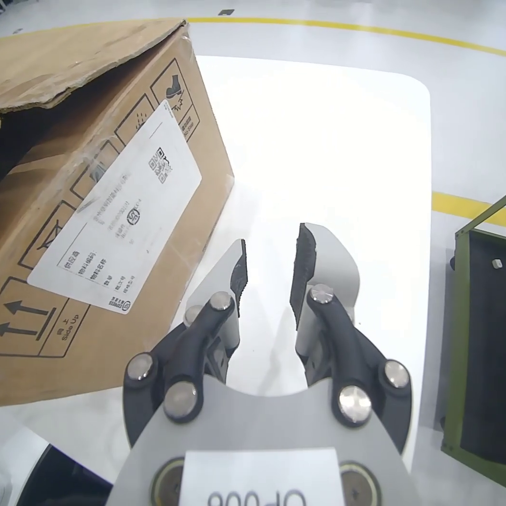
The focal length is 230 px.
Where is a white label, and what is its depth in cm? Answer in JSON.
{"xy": [103, 255], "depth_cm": 13.9}
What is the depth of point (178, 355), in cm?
6.9
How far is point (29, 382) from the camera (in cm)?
10.7
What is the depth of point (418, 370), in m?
0.19
